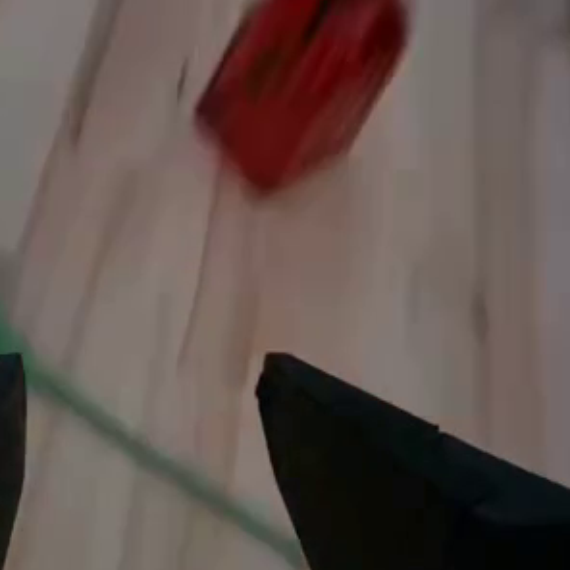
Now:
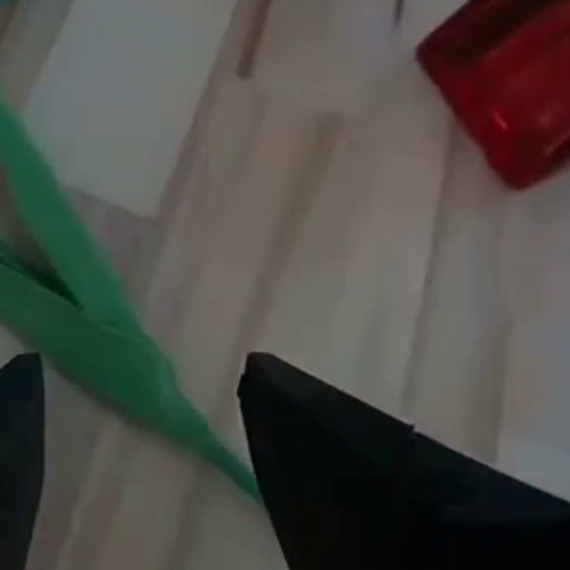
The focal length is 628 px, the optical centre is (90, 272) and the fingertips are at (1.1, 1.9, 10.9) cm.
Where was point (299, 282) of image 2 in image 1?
[113, 283]
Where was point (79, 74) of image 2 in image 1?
out of view
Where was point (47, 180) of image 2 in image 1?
out of view
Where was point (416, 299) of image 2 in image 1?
[193, 282]
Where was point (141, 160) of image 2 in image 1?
[6, 220]
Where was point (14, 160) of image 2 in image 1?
out of view
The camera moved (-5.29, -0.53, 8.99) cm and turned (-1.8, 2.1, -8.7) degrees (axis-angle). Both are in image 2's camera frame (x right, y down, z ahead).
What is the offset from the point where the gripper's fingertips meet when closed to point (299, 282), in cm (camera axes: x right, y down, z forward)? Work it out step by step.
Match in image 1: (113, 283)
Lens distortion: small
With the camera's turn undone = (113, 283) rotated by (1.8, -2.1, 8.7) degrees = (90, 265)
Disparity in x = 90 - 299 = -209 px
Pixels from centre = 90 - 90 = 0 px
Depth = (focal length * move right - pixels from centre * move ahead) / disparity = (628 * (-5.29) - 0 * 8.99) / (-209) = (-3322.12 - 0) / (-209) = -3322.12 / (-209) = 15.9 cm
Right of the camera = (x - centre x) * depth / focal length = (299 - 90) * 15.9 / 628 = 5.3 cm
Down from the camera = (y - centre y) * depth / focal length = (282 - 272) * 15.9 / 628 = 0.3 cm
Offset = (right, down, depth) - fingertips = (5.3, 0.3, 15.9) - (1.1, 1.9, 10.9) = (4.2, -1.6, 5.0) cm
If I closed now, would that point be between the fingertips? no
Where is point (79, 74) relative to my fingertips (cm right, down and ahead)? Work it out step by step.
Match in image 1: out of view, so can't triangulate
Depth by eye: about 17.0 cm
Right of the camera = (x - centre x) * depth / focal length = (79 - 90) * 17.0 / 628 = -0.3 cm
Down from the camera = (y - centre y) * depth / focal length = (74 - 272) * 17.0 / 628 = -5.4 cm
Offset = (right, down, depth) - fingertips = (-0.3, -5.4, 17.0) - (1.1, 1.9, 10.9) = (-1.4, -7.3, 6.1) cm
If I closed now, would that point be between the fingertips? no
